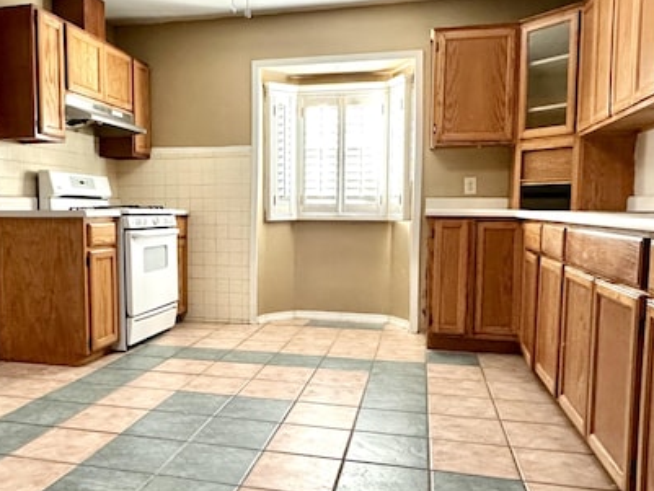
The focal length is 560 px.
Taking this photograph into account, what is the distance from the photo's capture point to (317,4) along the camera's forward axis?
4301 millimetres

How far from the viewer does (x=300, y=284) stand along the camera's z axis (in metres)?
5.08

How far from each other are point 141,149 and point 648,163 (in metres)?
3.50

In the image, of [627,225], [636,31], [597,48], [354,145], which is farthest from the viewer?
[354,145]

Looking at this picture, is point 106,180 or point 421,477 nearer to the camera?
point 421,477

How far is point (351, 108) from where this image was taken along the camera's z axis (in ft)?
16.0

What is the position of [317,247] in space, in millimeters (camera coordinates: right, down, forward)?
(-103, 15, 5037)

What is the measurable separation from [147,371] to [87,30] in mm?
2436

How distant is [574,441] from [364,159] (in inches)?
118

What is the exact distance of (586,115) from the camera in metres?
3.51

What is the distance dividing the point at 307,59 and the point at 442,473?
335 cm

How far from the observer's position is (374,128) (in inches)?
192

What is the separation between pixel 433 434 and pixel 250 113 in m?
3.05

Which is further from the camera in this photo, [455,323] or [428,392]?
[455,323]

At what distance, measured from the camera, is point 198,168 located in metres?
4.65

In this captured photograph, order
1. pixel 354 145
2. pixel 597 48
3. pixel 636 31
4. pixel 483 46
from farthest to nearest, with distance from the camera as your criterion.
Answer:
pixel 354 145, pixel 483 46, pixel 597 48, pixel 636 31

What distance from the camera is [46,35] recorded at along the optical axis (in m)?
3.24

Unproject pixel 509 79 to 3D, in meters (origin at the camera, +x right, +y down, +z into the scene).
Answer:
(1.20, -1.12, 4.00)

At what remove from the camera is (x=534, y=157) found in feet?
13.1

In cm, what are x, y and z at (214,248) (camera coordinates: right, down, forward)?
(-95, 3, 466)

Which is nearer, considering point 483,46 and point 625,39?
point 625,39

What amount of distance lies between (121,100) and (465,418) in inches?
129

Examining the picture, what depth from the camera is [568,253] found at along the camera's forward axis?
259cm
